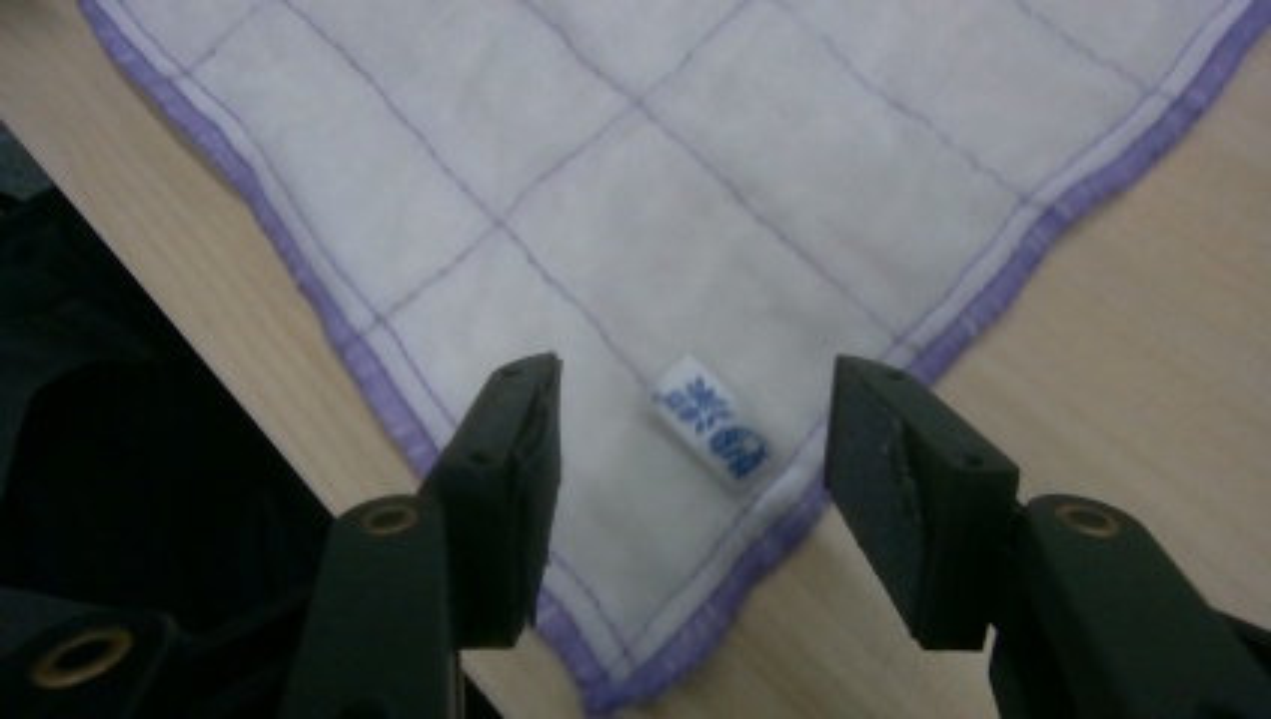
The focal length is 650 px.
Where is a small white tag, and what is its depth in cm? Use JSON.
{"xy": [711, 420], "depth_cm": 13.1}
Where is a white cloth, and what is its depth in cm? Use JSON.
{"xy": [750, 181], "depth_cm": 15.0}
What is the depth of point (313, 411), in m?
0.136
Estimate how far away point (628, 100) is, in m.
0.159
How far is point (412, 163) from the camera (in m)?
0.157
